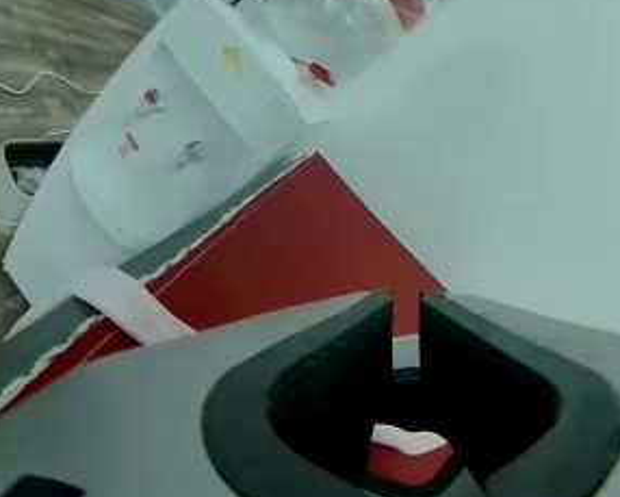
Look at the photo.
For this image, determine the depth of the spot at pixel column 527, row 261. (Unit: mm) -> 768mm
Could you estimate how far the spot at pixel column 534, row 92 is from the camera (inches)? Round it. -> 24in
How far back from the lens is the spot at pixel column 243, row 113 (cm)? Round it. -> 47cm
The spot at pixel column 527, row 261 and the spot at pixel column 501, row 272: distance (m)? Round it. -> 0.08m
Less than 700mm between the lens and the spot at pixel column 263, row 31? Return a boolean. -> true
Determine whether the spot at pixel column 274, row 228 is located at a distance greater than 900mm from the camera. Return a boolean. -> false
